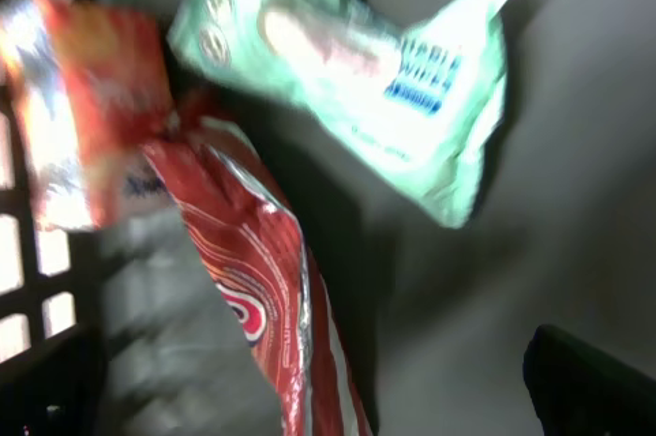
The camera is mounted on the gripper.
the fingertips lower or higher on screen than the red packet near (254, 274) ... lower
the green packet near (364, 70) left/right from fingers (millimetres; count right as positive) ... 17
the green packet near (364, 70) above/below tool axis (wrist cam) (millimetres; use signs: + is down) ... -46
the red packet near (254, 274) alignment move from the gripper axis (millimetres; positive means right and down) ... -20, 23
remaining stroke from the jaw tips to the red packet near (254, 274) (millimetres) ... 58
